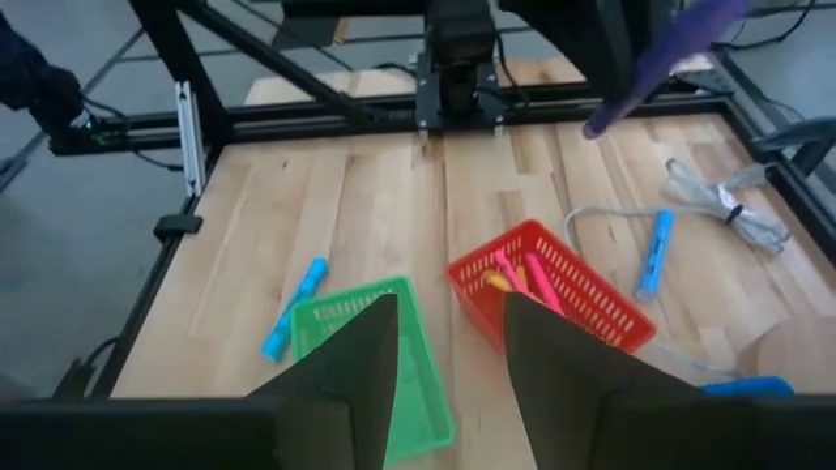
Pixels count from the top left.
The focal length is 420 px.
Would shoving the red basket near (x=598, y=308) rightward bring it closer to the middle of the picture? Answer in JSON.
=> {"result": "no"}
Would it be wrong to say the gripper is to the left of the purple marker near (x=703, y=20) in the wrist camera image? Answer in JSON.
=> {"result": "no"}
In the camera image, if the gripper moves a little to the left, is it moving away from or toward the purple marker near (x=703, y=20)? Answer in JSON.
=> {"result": "away from"}
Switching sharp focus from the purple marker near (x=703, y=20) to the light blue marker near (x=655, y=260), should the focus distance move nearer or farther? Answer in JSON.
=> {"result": "farther"}
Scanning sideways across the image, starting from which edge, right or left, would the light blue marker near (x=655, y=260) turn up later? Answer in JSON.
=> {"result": "left"}
